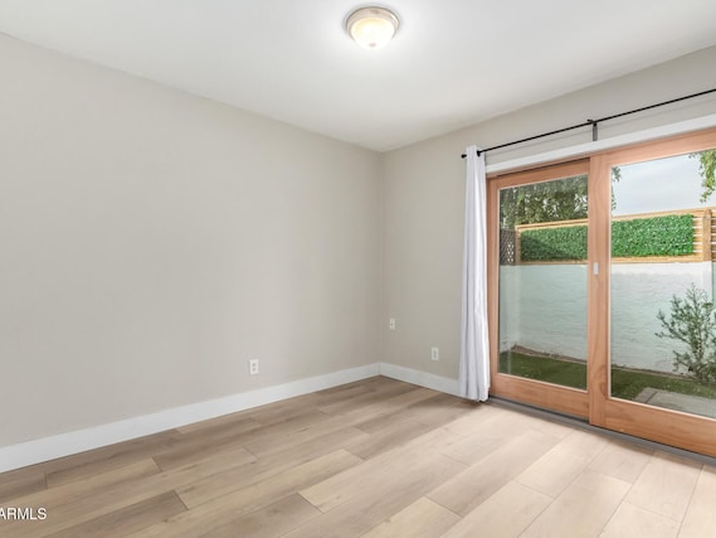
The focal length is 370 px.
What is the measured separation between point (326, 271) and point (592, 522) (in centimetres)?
274

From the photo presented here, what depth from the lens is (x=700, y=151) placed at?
92.3 inches

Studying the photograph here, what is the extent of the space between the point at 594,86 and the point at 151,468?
390 centimetres

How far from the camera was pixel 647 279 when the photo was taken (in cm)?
255

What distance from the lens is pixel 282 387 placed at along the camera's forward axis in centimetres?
339

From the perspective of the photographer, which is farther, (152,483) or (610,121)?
(610,121)

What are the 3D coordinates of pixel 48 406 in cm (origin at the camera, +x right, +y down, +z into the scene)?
(-189, 84, 228)

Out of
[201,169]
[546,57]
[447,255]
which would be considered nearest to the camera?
[546,57]

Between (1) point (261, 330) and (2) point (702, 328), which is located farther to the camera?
(1) point (261, 330)

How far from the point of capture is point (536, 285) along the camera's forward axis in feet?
10.3

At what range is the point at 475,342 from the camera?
127 inches

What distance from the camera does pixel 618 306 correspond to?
2670 millimetres

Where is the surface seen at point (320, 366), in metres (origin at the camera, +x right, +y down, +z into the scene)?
(-0.38, 0.96, 3.70)

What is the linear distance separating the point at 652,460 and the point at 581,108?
2420 millimetres

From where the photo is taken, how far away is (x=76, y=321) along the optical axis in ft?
7.79

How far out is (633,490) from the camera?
1.95 m

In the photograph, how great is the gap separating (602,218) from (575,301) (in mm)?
661

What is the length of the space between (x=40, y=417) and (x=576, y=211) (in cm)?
392

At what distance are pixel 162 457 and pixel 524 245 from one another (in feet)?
10.2

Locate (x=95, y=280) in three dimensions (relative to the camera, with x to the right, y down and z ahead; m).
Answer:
(-1.73, 0.07, 2.45)

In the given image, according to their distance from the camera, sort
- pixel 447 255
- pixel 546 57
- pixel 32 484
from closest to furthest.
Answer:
pixel 32 484
pixel 546 57
pixel 447 255

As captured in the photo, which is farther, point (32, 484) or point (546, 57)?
point (546, 57)

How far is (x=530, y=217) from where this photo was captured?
3180 mm
